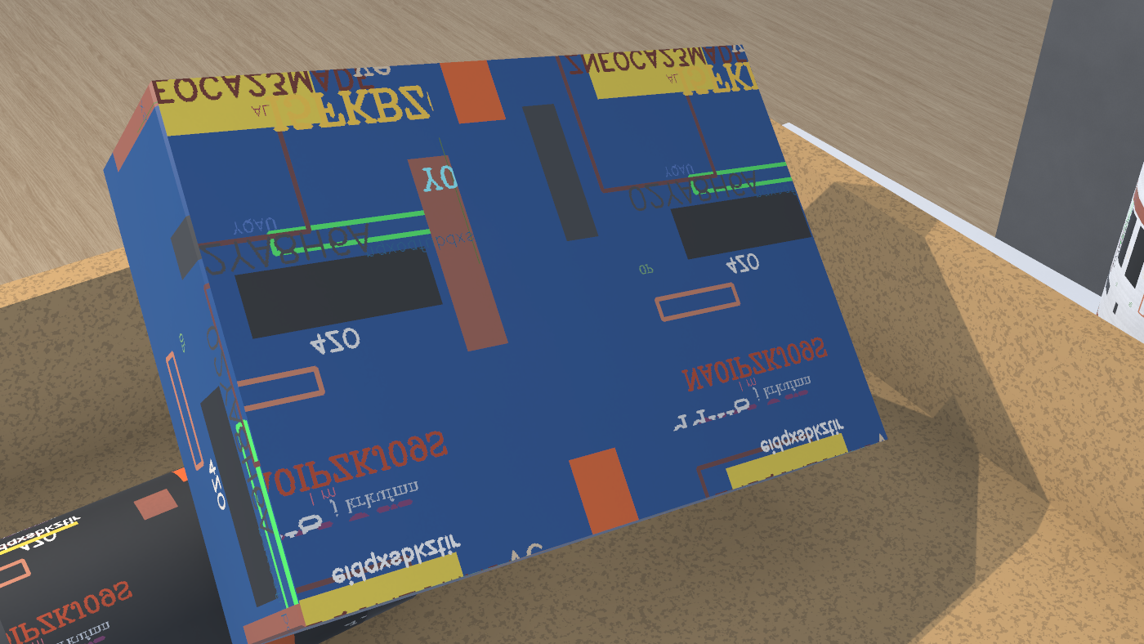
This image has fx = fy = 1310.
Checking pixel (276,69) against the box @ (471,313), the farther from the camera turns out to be pixel (276,69).
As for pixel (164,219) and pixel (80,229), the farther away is pixel (80,229).
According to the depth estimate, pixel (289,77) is thirty-six centimetres from the camera.
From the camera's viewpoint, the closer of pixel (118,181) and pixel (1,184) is pixel (118,181).
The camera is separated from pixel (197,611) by thirty-six centimetres.
